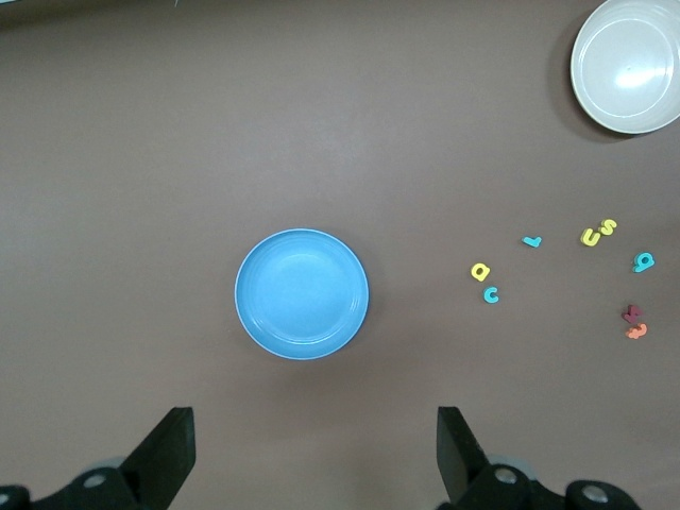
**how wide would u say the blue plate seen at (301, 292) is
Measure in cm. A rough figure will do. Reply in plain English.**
For the blue plate seen at (301, 292), the width is 20cm.

